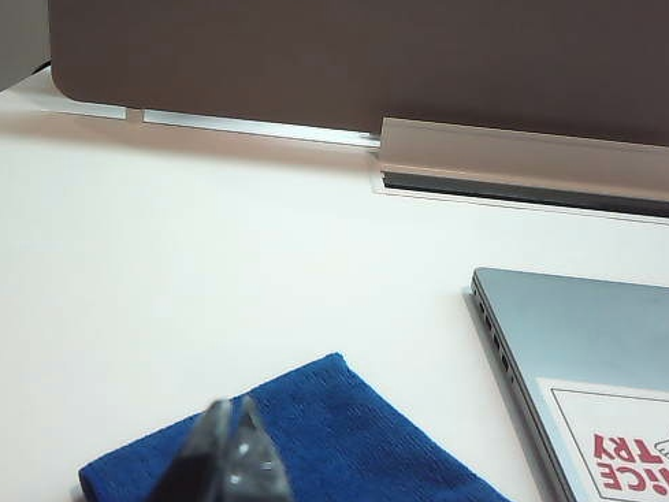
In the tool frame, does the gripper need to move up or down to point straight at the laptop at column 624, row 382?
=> Down
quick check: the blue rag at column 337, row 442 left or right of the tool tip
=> Right
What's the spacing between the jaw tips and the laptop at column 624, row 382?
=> 14.3 in
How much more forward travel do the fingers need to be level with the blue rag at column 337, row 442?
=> 5.8 in
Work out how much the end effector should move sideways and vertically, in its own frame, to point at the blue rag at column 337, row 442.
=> Right: 1.2 in, down: 7.6 in
